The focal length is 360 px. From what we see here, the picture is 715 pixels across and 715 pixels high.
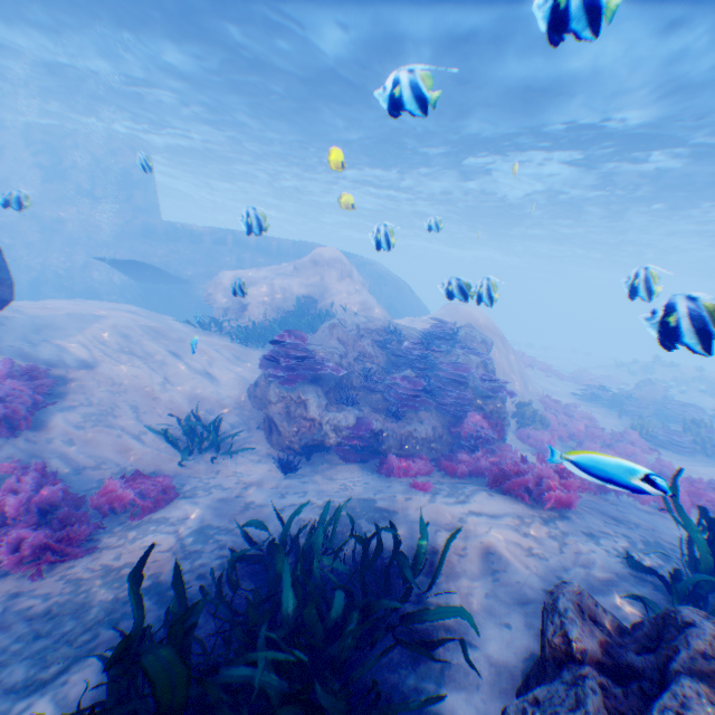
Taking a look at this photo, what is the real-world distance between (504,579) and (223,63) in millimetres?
20349

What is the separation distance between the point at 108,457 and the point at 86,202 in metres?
22.0

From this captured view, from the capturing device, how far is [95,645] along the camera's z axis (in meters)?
3.42

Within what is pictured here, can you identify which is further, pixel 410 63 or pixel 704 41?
pixel 410 63

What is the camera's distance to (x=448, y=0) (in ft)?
34.3

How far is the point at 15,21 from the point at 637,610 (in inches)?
1034

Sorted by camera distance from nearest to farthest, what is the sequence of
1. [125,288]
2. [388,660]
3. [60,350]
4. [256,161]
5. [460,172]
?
[388,660] → [60,350] → [125,288] → [460,172] → [256,161]

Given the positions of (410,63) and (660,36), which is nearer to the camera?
(660,36)

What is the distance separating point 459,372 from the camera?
10695mm

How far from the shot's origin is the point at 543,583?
13.7ft

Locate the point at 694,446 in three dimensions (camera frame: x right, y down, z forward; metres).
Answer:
(12.89, 3.40, 13.68)

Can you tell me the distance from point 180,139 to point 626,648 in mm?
32671

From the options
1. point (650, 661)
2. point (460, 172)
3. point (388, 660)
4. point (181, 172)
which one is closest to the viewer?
point (650, 661)

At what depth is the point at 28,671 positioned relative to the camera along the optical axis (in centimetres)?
315

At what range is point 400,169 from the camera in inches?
982

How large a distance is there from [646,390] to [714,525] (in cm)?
1789

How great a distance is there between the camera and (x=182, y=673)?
2.36 metres

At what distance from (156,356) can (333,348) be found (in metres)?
4.98

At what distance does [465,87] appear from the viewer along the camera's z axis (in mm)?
14492

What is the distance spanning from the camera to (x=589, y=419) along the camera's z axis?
591 inches

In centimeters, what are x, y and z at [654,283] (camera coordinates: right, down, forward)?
(458, -115, 552)

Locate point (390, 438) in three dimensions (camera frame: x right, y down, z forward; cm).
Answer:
(83, 204, 901)

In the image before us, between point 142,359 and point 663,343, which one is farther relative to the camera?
point 142,359
